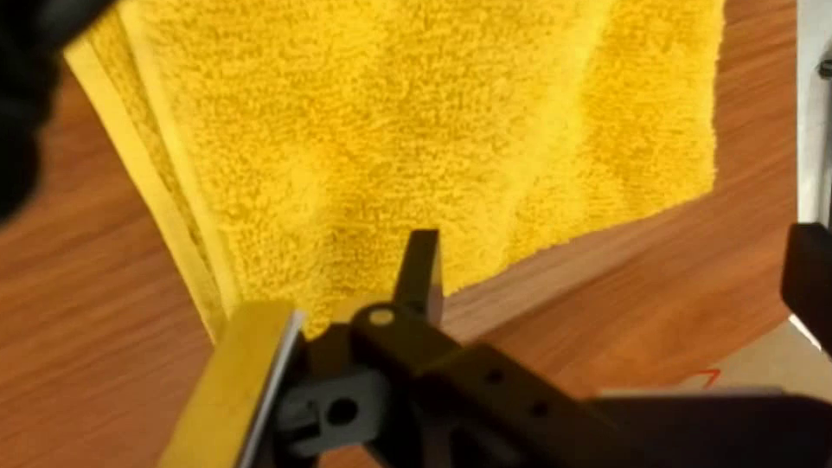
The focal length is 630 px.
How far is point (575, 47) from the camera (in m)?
0.20
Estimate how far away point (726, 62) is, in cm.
22.9
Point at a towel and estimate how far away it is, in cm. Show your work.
Position in the image: (438, 54)
Opposite edges: (90, 100), (714, 100)
Apparent span = 714 - 90 = 624 px
Physical span: about 18.8 cm
Depth = focal length * physical span / apparent span = 630 * 18.8 / 624 = 19.0 cm
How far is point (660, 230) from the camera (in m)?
0.25
